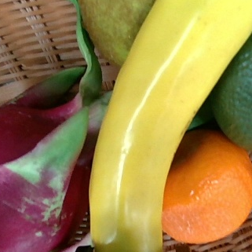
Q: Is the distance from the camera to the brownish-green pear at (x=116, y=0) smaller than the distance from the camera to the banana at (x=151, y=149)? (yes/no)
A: no
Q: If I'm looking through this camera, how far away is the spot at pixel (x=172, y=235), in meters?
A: I'd say 0.170 meters.
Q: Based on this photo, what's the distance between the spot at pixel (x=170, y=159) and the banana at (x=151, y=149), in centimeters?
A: Approximately 1.2 centimeters.
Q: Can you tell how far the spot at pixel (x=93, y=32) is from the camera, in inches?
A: That's 6.2 inches.
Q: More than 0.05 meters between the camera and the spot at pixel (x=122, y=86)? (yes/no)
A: yes
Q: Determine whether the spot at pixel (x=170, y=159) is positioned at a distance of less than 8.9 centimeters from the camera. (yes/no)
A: no
